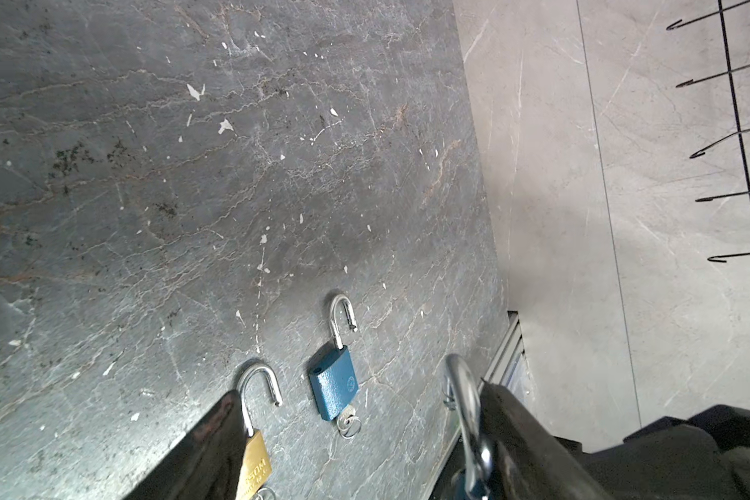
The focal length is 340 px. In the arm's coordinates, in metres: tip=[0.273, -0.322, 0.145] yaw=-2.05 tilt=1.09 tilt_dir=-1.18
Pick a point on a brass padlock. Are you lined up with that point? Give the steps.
Brass padlock: at (254, 471)
Where the gripper would land if lowered vertically: (162, 374)
Gap right in the picture ≈ 0.055 m
Gap up in the picture ≈ -0.055 m
Picture right, in the arm's axes = (cos(yaw), sin(yaw)) = (cos(-2.05), sin(-2.05)) = (-0.461, -0.887)
Picture up, in the arm's axes = (-sin(yaw), cos(yaw)) = (0.887, -0.461)
Move = gap right · picture right + gap up · picture up = 0.055 · (-0.461, -0.887) + (-0.055) · (0.887, -0.461) = (-0.074, -0.023) m
Target = tip + move = (0.273, -0.322) + (-0.074, -0.023) = (0.199, -0.345) m
Length of the move = √((-0.074)² + (-0.023)²) = 0.077 m
Lined up (within 0.02 m)? 0.077 ≥ 0.02, so no
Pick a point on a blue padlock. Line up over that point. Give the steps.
Blue padlock: at (335, 386)
Where the gripper would land if lowered vertically: (162, 374)
Gap right in the picture ≈ 0.115 m
Gap up in the picture ≈ -0.018 m
Picture right, in the arm's axes = (cos(yaw), sin(yaw)) = (cos(-2.05), sin(-2.05)) = (-0.461, -0.887)
Picture up, in the arm's axes = (-sin(yaw), cos(yaw)) = (0.887, -0.461)
Move = gap right · picture right + gap up · picture up = 0.115 · (-0.461, -0.887) + (-0.018) · (0.887, -0.461) = (-0.069, -0.094) m
Target = tip + move = (0.273, -0.322) + (-0.069, -0.094) = (0.204, -0.416) m
Length of the move = √((-0.069)² + (-0.094)²) = 0.117 m
Lined up before the move (within 0.02 m)? 0.117 ≥ 0.02, so no
